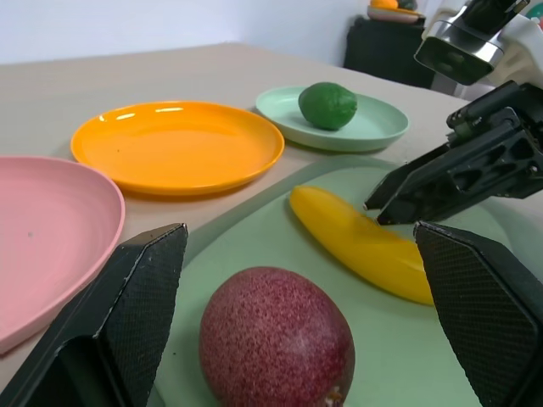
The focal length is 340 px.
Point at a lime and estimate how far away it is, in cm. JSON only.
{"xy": [327, 105], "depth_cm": 39.3}
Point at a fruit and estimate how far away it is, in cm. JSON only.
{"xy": [277, 347], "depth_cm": 11.2}
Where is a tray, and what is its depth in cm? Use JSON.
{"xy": [394, 332], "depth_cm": 17.6}
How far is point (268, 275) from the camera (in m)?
0.135
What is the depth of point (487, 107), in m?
0.182
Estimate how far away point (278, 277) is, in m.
0.134
